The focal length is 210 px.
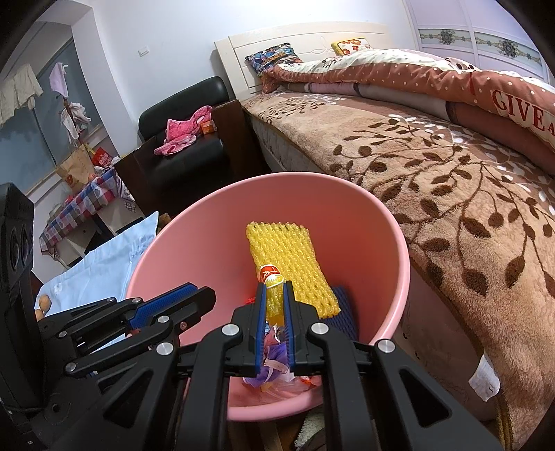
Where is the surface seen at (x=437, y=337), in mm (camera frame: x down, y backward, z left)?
(104, -153, -165)

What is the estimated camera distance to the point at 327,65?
1.973 ft

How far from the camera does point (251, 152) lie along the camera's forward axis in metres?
1.218

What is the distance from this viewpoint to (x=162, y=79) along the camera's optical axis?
1278mm

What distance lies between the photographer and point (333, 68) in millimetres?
530

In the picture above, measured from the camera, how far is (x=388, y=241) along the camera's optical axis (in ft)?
0.421

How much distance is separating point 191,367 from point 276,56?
72.23 inches

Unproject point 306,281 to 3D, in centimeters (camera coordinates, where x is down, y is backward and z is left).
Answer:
(3.1, -14.2, -2.1)

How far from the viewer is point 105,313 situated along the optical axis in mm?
97

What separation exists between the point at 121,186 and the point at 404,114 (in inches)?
59.49

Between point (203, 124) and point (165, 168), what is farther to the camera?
point (203, 124)

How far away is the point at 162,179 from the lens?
117.1 centimetres

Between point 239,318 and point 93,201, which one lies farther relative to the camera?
point 93,201

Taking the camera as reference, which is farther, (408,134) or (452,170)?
(408,134)

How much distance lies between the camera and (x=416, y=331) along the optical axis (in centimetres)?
20.3

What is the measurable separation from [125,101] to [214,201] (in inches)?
78.56

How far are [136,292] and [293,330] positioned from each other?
0.147m

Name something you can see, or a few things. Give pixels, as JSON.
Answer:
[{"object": "yellow foam fruit net", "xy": [287, 256]}]
